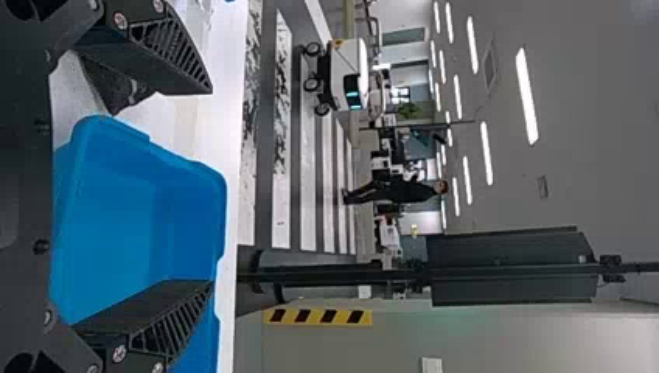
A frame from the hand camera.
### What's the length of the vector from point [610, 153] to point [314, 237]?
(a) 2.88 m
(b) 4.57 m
(a) 2.88 m

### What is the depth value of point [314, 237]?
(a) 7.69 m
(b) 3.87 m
(b) 3.87 m

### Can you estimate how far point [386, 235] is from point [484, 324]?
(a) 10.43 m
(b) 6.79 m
(b) 6.79 m

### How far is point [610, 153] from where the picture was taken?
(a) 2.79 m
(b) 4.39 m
(a) 2.79 m

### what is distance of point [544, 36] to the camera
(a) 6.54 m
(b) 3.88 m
(b) 3.88 m

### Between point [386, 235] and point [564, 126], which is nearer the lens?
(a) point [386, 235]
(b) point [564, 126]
(b) point [564, 126]

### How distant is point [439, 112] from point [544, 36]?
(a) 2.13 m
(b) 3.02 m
(b) 3.02 m

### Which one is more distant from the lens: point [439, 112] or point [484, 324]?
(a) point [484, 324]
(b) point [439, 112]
(b) point [439, 112]

